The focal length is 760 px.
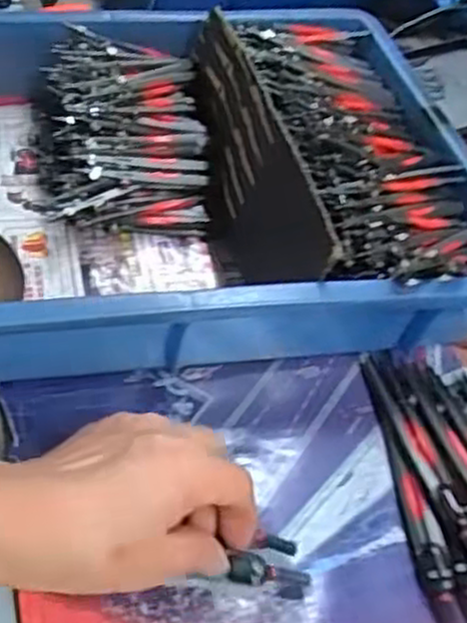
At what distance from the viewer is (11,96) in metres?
0.56

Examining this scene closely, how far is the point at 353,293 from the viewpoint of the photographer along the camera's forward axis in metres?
0.42

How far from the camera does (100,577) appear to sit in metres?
0.31

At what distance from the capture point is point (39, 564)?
0.999ft

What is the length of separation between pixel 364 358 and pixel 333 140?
0.450ft

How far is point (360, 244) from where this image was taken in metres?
0.44

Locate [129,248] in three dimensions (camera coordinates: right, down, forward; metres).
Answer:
(-0.071, -0.044, 0.507)

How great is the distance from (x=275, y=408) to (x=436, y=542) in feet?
0.34

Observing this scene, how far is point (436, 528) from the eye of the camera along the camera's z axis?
429mm

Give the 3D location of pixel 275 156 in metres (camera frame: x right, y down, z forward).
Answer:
(0.025, -0.098, 0.469)

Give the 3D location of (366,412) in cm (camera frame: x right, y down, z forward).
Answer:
(7.5, 5.6, 47.6)

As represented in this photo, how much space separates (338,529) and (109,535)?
0.16 metres

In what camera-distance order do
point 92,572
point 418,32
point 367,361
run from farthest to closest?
point 418,32
point 367,361
point 92,572

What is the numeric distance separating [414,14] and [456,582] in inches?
20.04

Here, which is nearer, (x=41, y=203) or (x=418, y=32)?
(x=41, y=203)

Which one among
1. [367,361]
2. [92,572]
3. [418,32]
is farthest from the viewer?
[418,32]

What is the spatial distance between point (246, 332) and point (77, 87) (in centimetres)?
21.8

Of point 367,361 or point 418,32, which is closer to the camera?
point 367,361

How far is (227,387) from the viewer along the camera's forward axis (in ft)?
1.56

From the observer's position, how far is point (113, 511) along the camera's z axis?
31.6 centimetres

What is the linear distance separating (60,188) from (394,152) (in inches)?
8.62

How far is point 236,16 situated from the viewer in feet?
1.89
